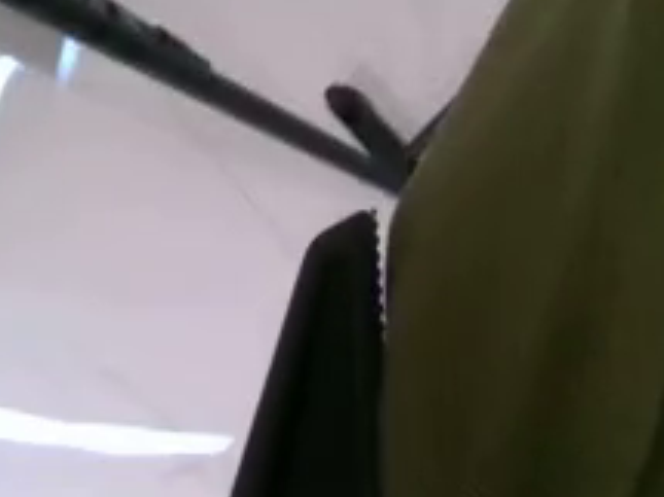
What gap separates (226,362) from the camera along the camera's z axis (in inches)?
47.71

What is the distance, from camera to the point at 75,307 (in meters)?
1.334

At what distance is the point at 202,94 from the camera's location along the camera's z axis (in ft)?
2.337

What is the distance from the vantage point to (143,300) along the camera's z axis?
1.284 metres

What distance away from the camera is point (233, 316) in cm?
121.9

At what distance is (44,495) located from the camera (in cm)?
129.9

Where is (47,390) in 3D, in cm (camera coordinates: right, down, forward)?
(-38.1, 19.1, 132.9)

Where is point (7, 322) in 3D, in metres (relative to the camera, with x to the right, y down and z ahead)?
(-0.453, 0.104, 1.383)

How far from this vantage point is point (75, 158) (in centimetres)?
137.9

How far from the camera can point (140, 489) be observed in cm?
123.4

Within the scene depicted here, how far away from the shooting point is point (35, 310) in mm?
1367
